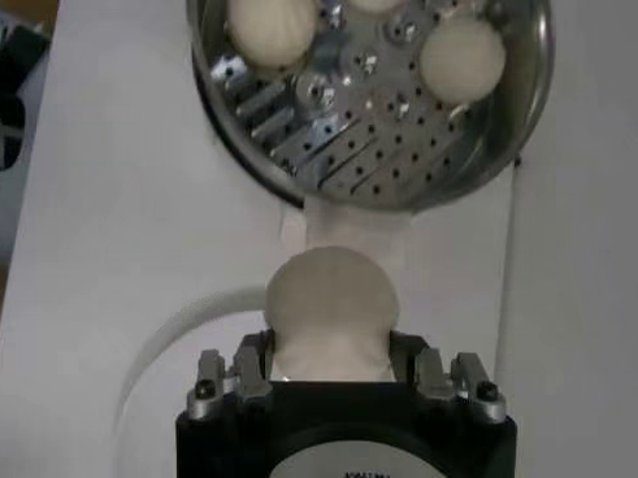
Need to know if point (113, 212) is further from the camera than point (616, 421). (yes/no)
Yes
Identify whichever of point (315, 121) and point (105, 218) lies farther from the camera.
Point (105, 218)
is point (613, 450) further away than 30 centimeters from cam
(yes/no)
Yes
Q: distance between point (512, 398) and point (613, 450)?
15.5 centimeters
